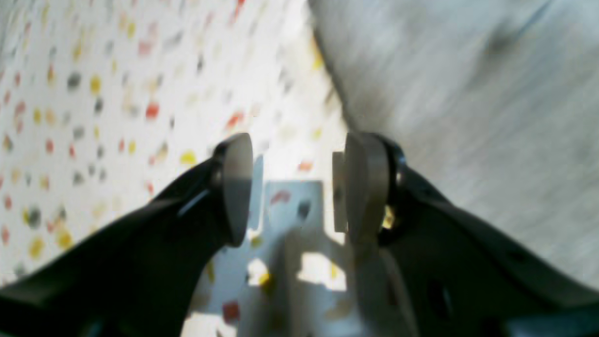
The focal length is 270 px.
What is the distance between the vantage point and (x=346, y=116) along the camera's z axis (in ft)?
0.484

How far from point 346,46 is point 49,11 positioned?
273 millimetres

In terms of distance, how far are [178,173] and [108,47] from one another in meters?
0.130

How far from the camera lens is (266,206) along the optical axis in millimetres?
144

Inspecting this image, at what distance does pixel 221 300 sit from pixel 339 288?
0.061 metres

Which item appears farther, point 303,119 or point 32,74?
point 32,74

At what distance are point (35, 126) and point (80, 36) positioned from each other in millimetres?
82

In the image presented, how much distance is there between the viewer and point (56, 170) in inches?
7.21

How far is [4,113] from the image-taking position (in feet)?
0.692

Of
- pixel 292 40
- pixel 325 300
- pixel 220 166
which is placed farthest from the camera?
pixel 292 40

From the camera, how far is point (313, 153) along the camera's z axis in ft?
0.478

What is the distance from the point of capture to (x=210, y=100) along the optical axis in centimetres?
17.3

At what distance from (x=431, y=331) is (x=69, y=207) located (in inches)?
8.31

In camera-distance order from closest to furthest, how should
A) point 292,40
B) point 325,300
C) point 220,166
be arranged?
1. point 220,166
2. point 325,300
3. point 292,40

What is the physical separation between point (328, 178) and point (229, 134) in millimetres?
67

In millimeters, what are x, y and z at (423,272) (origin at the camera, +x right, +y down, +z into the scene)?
(34, 29, 72)

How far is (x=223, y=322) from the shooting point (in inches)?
5.23

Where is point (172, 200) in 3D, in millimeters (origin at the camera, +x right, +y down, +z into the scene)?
(-35, 9, 74)

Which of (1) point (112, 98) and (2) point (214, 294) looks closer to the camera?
(2) point (214, 294)

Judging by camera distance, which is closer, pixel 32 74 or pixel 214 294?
pixel 214 294

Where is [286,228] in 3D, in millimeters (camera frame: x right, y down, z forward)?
(-7, 31, 138)

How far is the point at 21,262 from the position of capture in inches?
6.65

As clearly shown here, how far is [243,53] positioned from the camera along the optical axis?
0.177 metres
